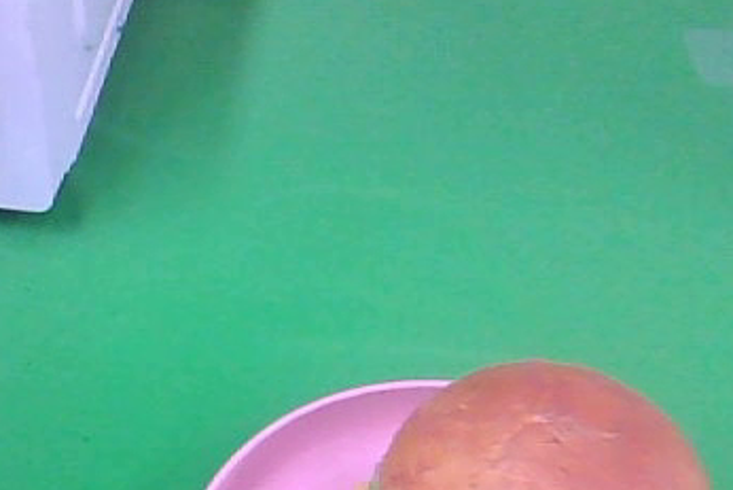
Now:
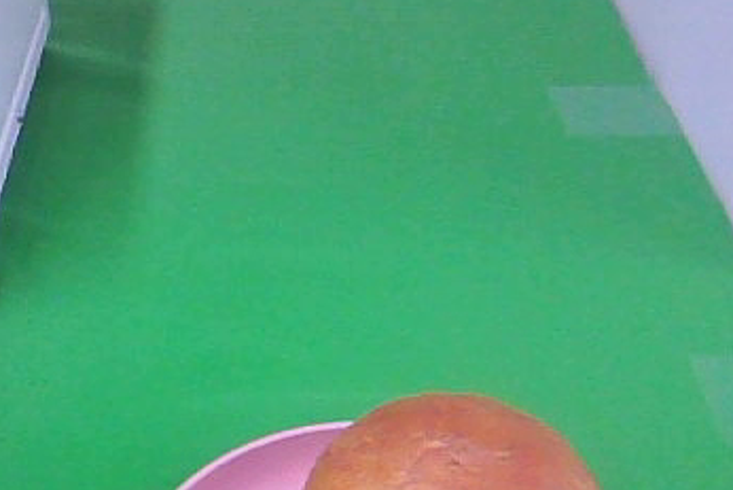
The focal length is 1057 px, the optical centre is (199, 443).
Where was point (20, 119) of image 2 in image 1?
[119, 29]
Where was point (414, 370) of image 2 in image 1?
[512, 328]
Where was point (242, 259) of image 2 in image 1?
[339, 196]
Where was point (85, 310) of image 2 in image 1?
[172, 238]
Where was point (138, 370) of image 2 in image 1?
[222, 305]
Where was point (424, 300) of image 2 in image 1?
[530, 253]
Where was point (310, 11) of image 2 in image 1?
out of view
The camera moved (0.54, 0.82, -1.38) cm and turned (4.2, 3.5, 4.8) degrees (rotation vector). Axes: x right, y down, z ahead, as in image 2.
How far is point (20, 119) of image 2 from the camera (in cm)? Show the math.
Match in image 1: (119, 29)
Lens distortion: small
With the camera's turn undone = (119, 29) rotated by (-4.2, -3.5, -4.8) degrees = (26, 124)
Parallax in x = 26 - 20 = 6 px, too small to triangulate
Depth ~ 62.3 cm
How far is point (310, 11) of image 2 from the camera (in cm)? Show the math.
Match in image 1: out of view, so can't triangulate
Depth ~ 71.9 cm
